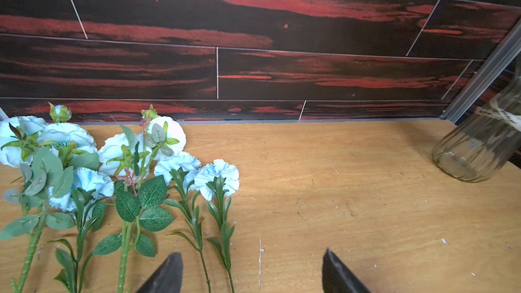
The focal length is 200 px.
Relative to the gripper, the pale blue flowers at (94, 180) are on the left.
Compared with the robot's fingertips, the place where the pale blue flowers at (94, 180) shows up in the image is higher.
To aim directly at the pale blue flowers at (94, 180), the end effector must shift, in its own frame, down.
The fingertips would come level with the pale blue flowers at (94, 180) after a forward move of 6.0 inches.
